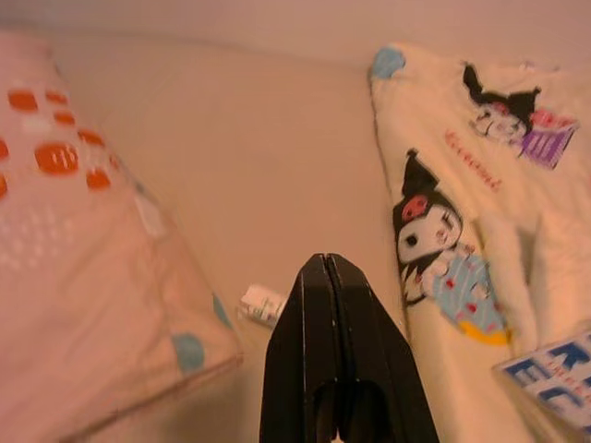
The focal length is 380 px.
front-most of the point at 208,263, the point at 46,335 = point at 46,335
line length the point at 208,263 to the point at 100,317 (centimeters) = 17.6
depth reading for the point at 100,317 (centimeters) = 28.1
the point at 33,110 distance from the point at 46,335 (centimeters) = 23.6
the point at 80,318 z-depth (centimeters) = 27.6
